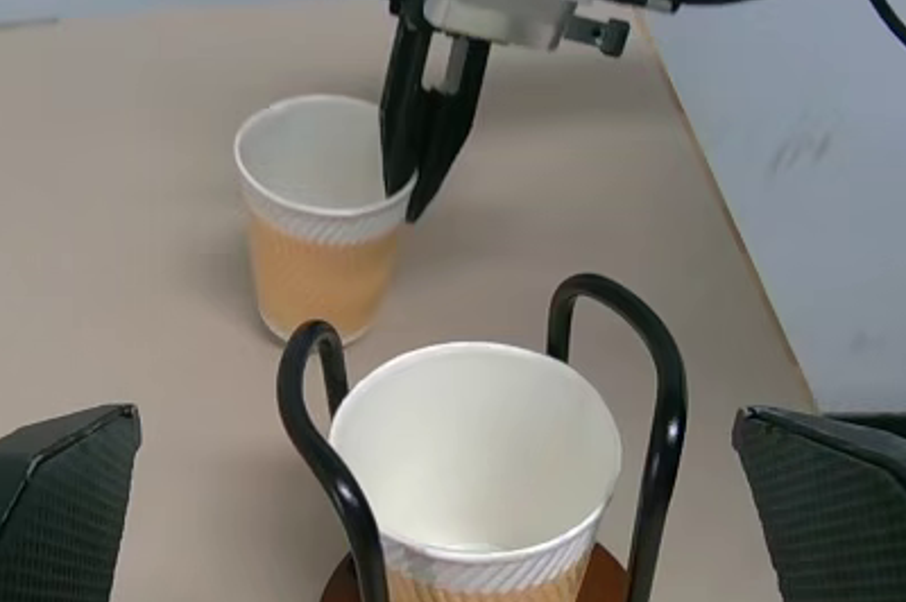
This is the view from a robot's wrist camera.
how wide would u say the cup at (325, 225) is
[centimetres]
Looks like 6.1 cm.
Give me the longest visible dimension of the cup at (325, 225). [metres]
I'd put the cup at (325, 225) at 0.100 m.
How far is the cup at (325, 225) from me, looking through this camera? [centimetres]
Roughly 33.0 cm from the viewpoint.
